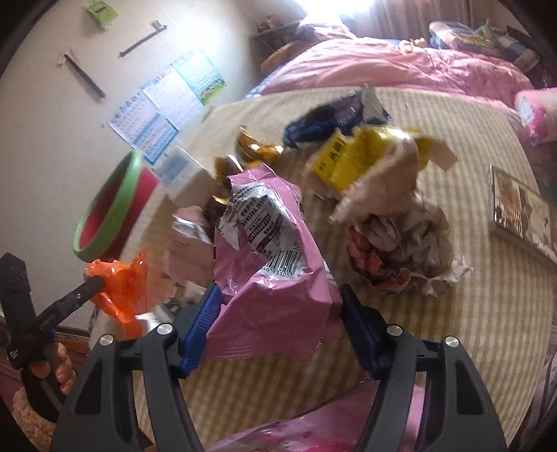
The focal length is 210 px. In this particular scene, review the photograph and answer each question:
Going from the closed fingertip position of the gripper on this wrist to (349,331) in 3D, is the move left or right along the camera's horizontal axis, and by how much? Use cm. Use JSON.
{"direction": "right", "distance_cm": 3.2}

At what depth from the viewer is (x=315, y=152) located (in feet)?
0.693

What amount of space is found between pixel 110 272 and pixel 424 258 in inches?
11.80

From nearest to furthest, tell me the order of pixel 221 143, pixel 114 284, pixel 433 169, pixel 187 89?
pixel 433 169
pixel 114 284
pixel 221 143
pixel 187 89

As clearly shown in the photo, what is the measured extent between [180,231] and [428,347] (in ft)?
0.597

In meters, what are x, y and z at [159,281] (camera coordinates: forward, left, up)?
(0.212, 0.135, -0.053)

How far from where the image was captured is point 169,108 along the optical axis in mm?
1392

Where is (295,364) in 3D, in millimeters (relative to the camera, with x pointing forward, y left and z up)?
(129, -12, -90)

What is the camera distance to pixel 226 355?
9.2 cm

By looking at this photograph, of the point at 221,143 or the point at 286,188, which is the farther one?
the point at 221,143

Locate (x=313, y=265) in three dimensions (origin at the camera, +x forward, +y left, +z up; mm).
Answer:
(97, -16, -14)

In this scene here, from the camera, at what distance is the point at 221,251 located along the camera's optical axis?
0.413 feet

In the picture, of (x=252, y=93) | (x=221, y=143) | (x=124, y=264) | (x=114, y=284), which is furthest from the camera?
(x=252, y=93)

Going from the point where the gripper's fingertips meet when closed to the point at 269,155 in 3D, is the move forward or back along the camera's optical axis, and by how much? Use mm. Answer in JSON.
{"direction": "forward", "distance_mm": 67}

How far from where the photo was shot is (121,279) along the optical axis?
19.7cm

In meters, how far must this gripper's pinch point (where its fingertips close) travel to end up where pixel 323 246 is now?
0.055

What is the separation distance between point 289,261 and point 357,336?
46 millimetres

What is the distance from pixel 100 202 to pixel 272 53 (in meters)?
2.743

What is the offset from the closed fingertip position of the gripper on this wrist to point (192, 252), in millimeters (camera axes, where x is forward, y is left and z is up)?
(39, 73, 22)

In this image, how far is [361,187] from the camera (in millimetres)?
91

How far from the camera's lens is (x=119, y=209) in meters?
0.255

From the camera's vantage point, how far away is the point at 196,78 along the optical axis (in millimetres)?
1467

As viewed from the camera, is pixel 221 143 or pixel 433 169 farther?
pixel 221 143

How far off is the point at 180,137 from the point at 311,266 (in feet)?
6.295

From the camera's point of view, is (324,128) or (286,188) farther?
(324,128)

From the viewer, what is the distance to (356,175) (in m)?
0.142

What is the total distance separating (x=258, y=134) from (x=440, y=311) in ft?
0.929
